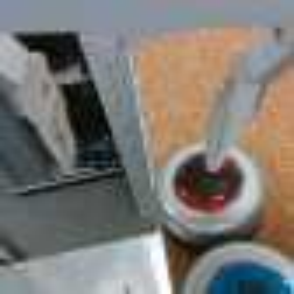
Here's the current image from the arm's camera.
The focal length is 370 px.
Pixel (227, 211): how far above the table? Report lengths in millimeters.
38 millimeters.

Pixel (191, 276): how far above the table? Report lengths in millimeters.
36 millimeters.

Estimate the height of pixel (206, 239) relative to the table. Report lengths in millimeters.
28 millimeters.

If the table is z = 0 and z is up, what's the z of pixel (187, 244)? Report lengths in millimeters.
18 millimeters.

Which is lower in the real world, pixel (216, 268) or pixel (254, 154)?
Pixel (254, 154).

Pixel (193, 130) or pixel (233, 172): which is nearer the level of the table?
Pixel (193, 130).

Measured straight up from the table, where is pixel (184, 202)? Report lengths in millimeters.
40 millimeters.

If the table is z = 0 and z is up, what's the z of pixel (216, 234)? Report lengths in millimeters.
31 millimeters.

